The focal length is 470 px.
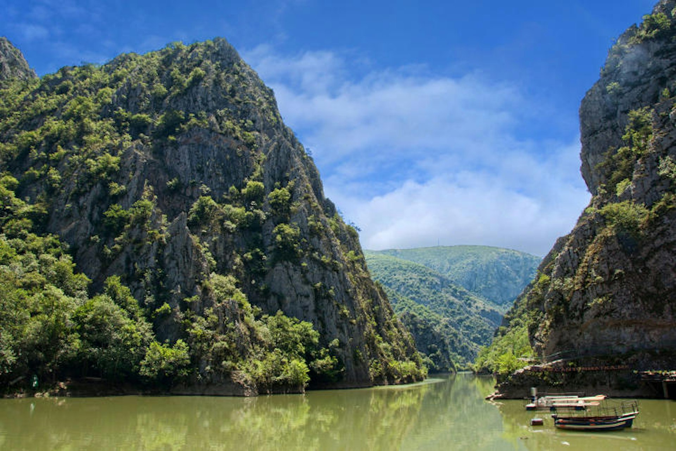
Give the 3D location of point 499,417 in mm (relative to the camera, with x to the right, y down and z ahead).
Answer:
(13439, 15959, 38969)

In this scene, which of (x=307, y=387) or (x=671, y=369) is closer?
(x=671, y=369)

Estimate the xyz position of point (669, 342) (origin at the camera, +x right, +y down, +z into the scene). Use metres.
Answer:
(36.34, 12.79, 51.31)

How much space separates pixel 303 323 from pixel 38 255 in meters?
42.1

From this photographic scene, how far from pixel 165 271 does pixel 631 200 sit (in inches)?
2573

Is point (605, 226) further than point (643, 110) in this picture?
No

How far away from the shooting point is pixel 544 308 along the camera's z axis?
64188 mm

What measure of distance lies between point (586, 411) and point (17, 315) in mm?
57622

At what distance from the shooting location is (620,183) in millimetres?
62469

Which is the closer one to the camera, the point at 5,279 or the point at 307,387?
the point at 5,279

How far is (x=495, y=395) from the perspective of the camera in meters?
55.5

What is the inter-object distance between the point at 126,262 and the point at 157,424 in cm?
4748

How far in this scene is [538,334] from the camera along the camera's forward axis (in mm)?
63594

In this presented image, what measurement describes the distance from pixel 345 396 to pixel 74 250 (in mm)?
50286

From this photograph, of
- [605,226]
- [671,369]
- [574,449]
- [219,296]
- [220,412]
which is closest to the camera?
[574,449]

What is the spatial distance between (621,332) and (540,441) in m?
34.0

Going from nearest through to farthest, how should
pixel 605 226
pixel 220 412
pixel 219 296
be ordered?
pixel 220 412, pixel 605 226, pixel 219 296

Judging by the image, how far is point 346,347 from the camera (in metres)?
79.9

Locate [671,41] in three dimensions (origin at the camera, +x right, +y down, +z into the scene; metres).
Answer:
(54.12, -29.79, 75.94)

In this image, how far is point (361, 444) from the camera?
1065 inches

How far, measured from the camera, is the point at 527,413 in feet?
131

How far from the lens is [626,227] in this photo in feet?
185

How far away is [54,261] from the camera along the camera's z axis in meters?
68.2
